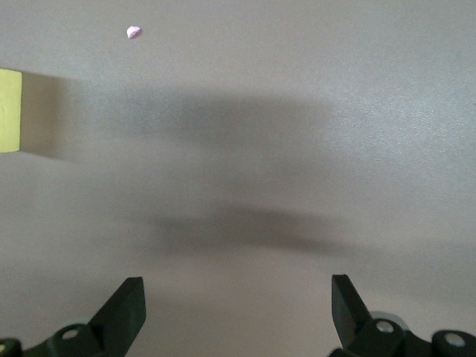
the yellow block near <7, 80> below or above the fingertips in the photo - above
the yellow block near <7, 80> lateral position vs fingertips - 18 cm left
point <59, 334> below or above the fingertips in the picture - below
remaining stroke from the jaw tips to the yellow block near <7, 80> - 9 cm
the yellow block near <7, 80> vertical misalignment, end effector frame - 11 cm up
